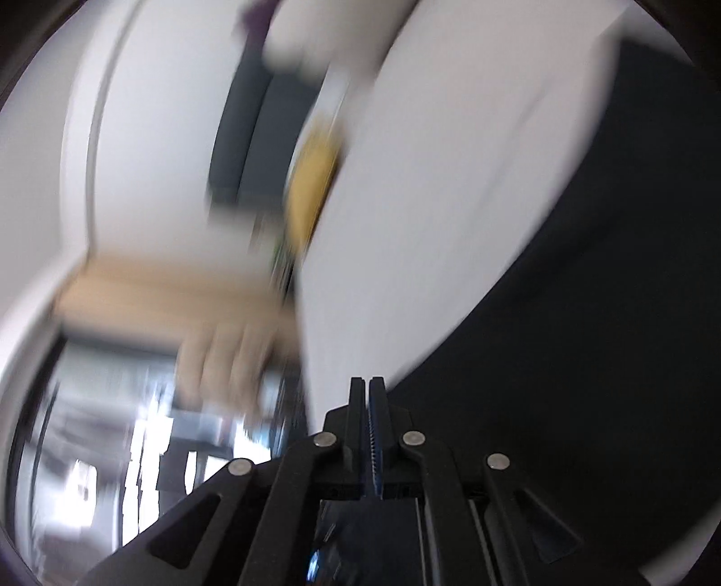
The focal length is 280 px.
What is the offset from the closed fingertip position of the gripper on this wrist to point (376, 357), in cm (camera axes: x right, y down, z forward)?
(1.7, 1.8, 20.9)

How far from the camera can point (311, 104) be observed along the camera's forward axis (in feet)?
4.388

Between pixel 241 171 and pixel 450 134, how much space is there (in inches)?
66.87

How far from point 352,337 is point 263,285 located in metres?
1.950

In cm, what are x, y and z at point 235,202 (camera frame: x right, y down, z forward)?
(-84.9, -73.6, 164.4)

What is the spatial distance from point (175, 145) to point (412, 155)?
6.216 ft

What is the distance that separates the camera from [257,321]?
1.911 meters

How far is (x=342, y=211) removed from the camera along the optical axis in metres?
0.595

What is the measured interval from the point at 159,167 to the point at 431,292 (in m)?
2.106

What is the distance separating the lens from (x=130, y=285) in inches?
64.30

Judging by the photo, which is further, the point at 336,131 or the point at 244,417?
the point at 244,417

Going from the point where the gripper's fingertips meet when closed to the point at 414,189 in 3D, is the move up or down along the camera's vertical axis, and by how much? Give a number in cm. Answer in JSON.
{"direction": "up", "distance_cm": 18.3}

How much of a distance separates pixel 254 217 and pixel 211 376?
1.101 m

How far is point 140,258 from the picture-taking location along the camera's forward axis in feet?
5.754

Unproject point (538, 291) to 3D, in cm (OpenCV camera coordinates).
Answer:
(8.8, -1.0, 11.9)

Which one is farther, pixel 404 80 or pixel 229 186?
pixel 229 186

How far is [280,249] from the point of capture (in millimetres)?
1961

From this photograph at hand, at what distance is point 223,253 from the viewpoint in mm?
1916

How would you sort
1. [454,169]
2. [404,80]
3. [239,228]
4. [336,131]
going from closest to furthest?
[454,169], [404,80], [336,131], [239,228]

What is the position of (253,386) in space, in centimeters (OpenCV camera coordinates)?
(-57.2, 39.3, 136.0)

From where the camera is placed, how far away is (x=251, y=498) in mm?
58

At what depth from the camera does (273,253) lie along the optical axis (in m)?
1.993

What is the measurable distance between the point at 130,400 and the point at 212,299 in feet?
4.097

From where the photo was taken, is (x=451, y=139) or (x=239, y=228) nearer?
(x=451, y=139)

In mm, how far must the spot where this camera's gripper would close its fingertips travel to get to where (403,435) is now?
47

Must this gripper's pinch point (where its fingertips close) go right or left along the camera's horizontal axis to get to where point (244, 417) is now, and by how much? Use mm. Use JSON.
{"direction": "left", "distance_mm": 619}

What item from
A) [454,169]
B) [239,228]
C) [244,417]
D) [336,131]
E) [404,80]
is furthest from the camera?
[239,228]
